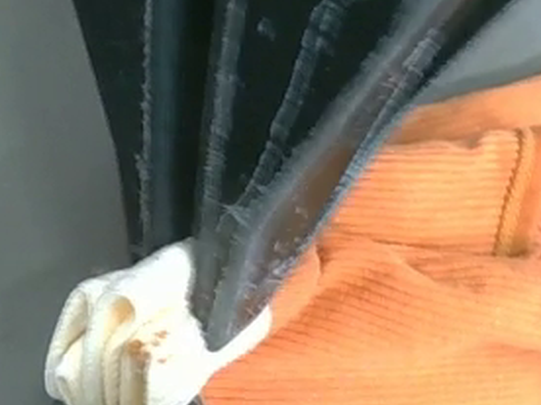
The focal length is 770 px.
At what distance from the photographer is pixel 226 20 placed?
0.261 feet

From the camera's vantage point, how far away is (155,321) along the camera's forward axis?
109 mm

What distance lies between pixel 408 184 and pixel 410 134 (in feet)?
0.066

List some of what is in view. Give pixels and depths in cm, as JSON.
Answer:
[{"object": "bunched cream waistband", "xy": [118, 335], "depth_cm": 10.7}]

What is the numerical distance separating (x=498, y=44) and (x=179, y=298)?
0.455ft

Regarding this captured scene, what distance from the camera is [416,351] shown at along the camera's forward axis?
0.169 metres

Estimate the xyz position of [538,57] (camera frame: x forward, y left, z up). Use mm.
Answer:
(226, -71, 38)

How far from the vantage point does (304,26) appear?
0.075 metres

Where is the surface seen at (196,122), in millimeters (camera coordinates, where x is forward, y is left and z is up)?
(106, 10, 11)

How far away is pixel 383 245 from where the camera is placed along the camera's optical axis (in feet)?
0.564

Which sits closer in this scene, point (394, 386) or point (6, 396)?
point (6, 396)

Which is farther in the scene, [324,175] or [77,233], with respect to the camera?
[77,233]

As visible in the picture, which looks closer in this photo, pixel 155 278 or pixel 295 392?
pixel 155 278

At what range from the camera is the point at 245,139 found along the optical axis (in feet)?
0.287

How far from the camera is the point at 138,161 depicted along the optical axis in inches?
4.10

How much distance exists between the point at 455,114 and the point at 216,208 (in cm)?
11.9

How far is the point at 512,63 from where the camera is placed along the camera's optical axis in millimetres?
220

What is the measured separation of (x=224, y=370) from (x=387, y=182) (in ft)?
0.189
